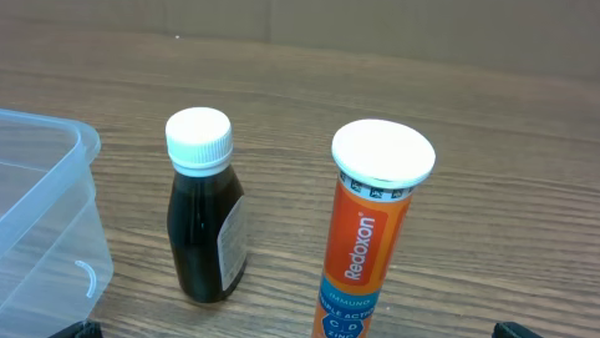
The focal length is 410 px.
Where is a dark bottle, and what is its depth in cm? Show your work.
Position in the image: (207, 216)
Edges: (169, 205), (244, 204)
Apparent size = √((244 - 169)² + (205 - 204)²) = 75 px
Actual size ≈ 3.9 cm
Distance = focal length · actual size / apparent size = 410 · 3.9 / 75 = 21.3 cm
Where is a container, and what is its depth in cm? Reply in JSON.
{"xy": [384, 154], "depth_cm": 13.2}
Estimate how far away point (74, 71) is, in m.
0.47
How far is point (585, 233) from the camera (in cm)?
30.7
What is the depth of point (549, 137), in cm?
41.3
